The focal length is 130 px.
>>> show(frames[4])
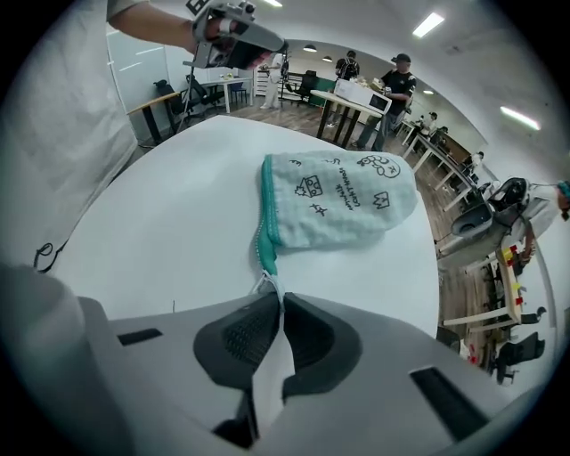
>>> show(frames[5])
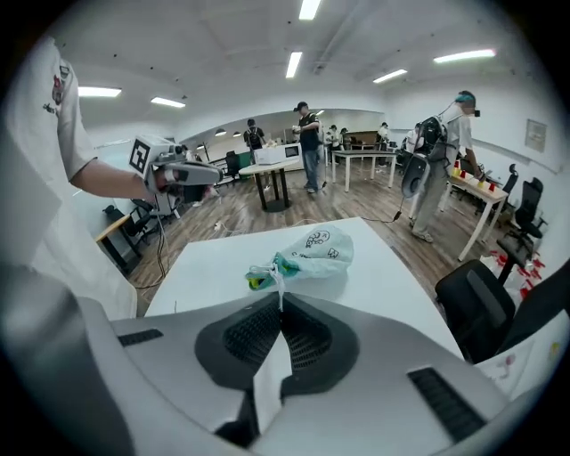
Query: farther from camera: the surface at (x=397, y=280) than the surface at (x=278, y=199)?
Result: no
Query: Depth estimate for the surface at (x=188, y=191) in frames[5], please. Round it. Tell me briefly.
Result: 26 centimetres or so.
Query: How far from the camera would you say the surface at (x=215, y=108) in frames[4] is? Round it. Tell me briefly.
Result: Roughly 277 centimetres.
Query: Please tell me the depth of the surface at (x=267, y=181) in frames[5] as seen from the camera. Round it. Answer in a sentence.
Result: Its depth is about 380 centimetres.
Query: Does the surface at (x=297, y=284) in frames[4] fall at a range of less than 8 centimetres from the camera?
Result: no
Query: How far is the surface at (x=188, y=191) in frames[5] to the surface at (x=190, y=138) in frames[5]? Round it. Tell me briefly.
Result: Estimated: 632 centimetres.
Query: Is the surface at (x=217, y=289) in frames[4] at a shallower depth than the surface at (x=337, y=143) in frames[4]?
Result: yes
